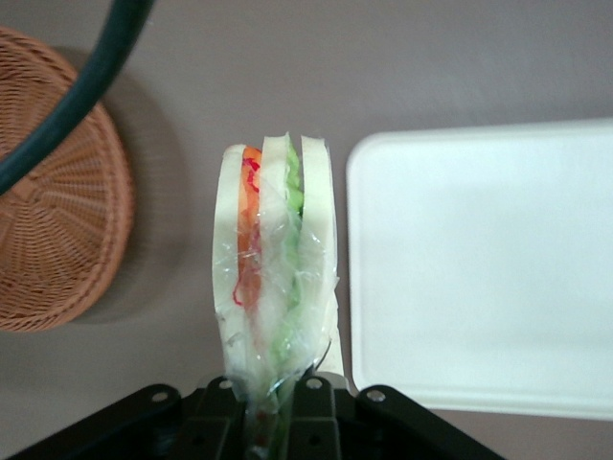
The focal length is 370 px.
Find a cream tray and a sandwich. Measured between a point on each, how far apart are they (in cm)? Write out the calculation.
Cream tray: pixel (484, 268), depth ≈ 34.4 cm
Sandwich: pixel (275, 264), depth ≈ 14.5 cm
Gap in the image plane ≈ 17.7 cm
Depth gap = 34.4 − 14.5 = 19.9 cm
Total distance = √(gap in the image plane² + depth gap²) = √(17.7² + 19.9²) = 26.6 cm
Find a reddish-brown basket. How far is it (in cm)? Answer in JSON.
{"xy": [47, 207], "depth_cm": 38.9}
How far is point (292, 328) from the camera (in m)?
0.14
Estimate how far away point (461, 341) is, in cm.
35.8
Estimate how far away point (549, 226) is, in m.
0.33
